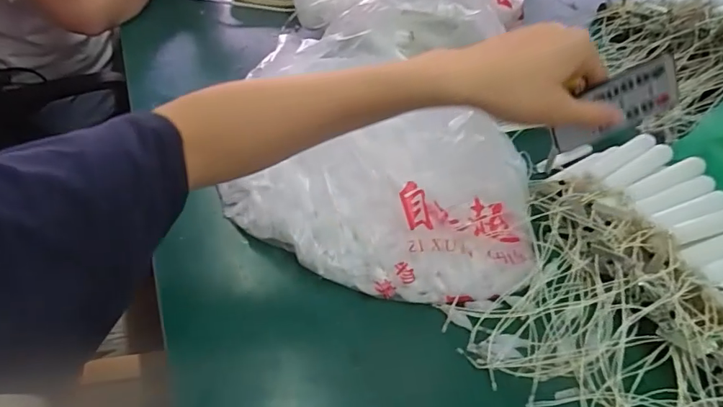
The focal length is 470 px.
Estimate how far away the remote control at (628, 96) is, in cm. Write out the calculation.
Edge pixels: (555, 144), (676, 75)
True size parallel to the image plane ≈ 9.9 cm
Size in pixels = √((676 − 555)² + (144 − 75)²) = 139 px
Depth = focal length × true size ÷ size in pixels = 470 × 9.9 ÷ 139 = 33.5 cm
